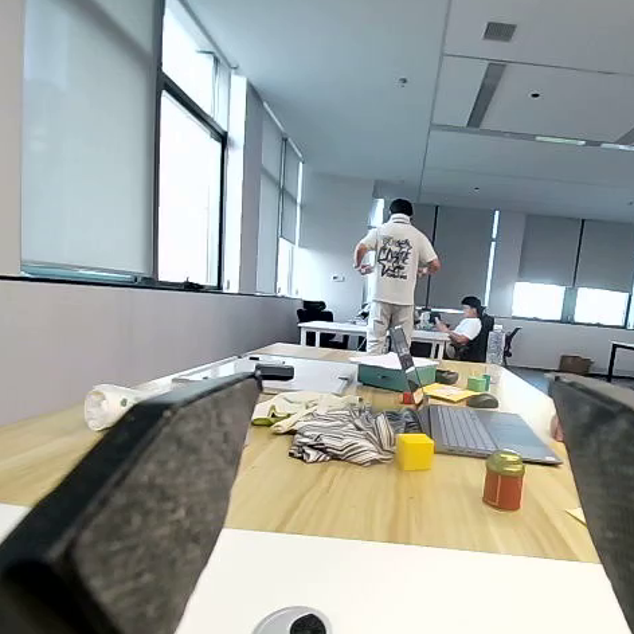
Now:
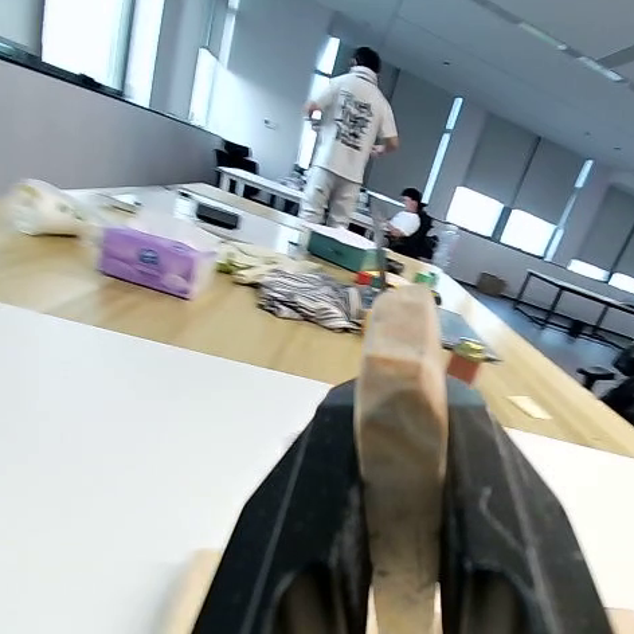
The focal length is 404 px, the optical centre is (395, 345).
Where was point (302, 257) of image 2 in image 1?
[351, 390]
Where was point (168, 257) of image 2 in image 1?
hidden
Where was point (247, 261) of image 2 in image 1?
[290, 409]
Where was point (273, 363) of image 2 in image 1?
[280, 521]
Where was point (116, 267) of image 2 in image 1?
hidden
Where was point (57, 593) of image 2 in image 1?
out of view
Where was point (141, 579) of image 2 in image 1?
out of view
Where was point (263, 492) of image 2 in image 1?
on the gripper
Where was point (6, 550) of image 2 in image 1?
out of view
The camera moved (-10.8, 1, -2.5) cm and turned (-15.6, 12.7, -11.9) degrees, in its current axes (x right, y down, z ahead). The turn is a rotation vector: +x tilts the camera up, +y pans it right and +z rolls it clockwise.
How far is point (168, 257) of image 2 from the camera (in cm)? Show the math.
Match in image 1: hidden, so can't triangulate
Depth ≈ 54.0 cm
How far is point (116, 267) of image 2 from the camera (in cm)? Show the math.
Match in image 1: hidden, so can't triangulate
Depth ≈ 52.7 cm
